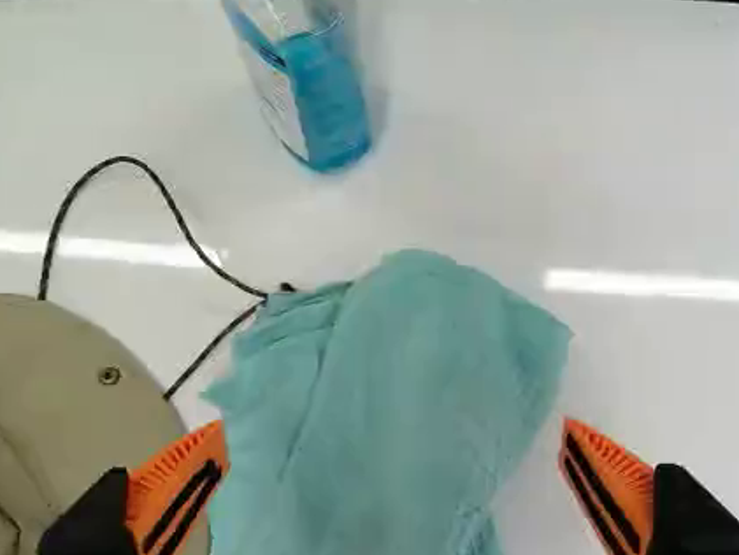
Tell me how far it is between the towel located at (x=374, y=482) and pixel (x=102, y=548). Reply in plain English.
The distance separating the towel located at (x=374, y=482) and pixel (x=102, y=548) is roughly 14.2 cm.
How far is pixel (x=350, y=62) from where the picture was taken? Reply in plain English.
The distance from the camera to pixel (x=350, y=62) is 25.7 cm.
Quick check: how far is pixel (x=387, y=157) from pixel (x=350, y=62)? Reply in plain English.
The distance from pixel (x=387, y=157) to pixel (x=350, y=62) is 8.1 cm.
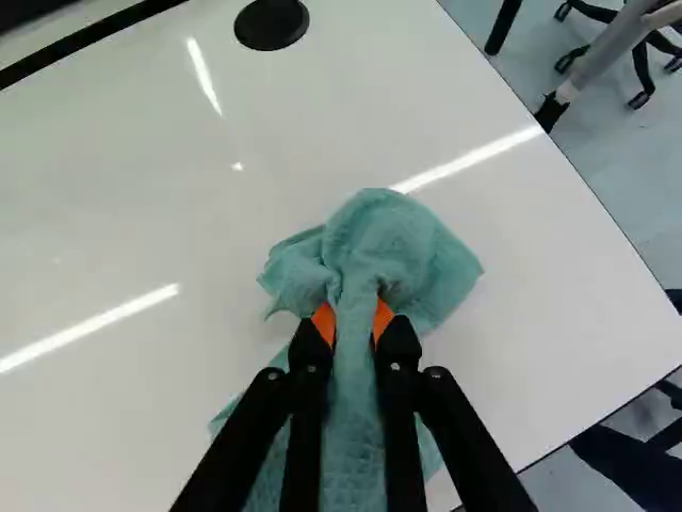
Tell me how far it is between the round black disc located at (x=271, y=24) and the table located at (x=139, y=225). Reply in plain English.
The distance separating the round black disc located at (x=271, y=24) and the table located at (x=139, y=225) is roughly 27.4 cm.
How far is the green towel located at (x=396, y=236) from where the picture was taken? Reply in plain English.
The distance from the camera to the green towel located at (x=396, y=236) is 14.8 cm.
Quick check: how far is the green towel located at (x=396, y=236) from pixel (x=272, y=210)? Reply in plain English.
The distance from the green towel located at (x=396, y=236) to pixel (x=272, y=210) is 14.1 cm.
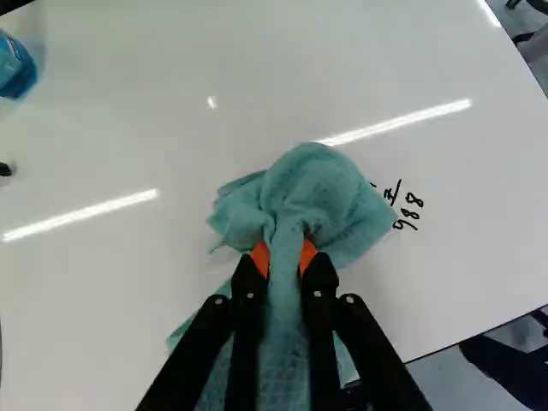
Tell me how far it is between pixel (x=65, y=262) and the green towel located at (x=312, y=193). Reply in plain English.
The distance separating pixel (x=65, y=262) and the green towel located at (x=312, y=193) is roughly 26.3 cm.
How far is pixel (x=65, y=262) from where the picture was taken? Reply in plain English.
The distance from the camera to pixel (x=65, y=262) is 20.7 cm.
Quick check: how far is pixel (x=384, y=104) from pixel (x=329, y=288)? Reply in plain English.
The distance from pixel (x=384, y=104) to pixel (x=329, y=288) is 22.1 cm.
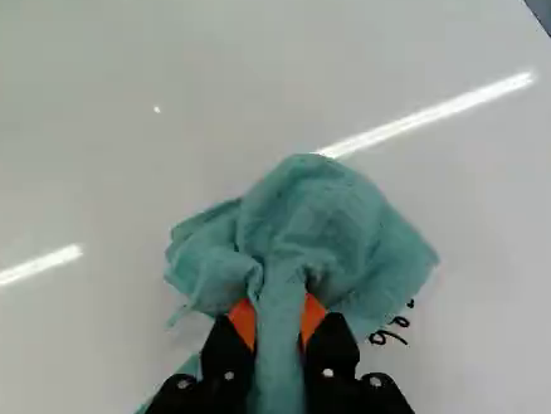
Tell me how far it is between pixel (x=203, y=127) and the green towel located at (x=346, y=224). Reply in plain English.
The distance separating pixel (x=203, y=127) and the green towel located at (x=346, y=224) is roughly 15.3 cm.
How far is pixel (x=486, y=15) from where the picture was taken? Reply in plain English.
The distance from the camera to pixel (x=486, y=15) is 27.2 cm.
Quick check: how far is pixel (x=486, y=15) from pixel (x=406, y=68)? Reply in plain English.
The distance from pixel (x=486, y=15) to pixel (x=406, y=68) is 8.7 cm.
